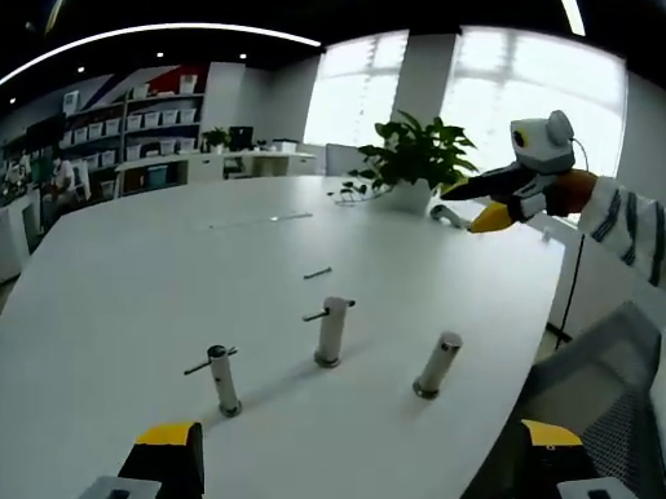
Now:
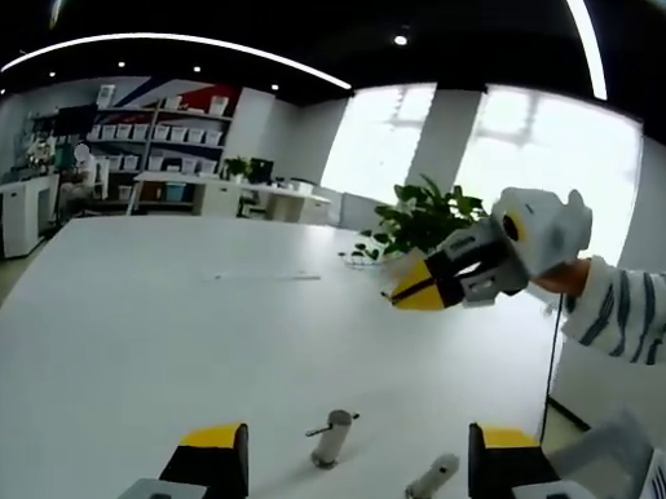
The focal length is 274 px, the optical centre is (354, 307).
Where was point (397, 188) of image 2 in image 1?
[378, 126]
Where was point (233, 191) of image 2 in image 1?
[216, 162]
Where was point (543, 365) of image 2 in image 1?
[547, 280]
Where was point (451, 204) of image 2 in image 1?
[434, 137]
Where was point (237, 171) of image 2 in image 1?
[217, 142]
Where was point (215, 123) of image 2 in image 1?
[187, 101]
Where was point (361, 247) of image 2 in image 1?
[349, 185]
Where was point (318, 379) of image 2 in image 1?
[316, 292]
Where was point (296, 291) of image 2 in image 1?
[290, 228]
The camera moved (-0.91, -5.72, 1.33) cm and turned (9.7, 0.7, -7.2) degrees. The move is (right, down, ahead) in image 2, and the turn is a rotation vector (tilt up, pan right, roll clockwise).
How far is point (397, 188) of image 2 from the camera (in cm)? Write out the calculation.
In image 1: (378, 126)
Lens distortion: too large to triangulate
Depth by eye ≈ 88.7 cm
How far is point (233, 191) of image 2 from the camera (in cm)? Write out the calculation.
In image 1: (216, 162)
Lens distortion: too large to triangulate
Depth by eye ≈ 248.5 cm
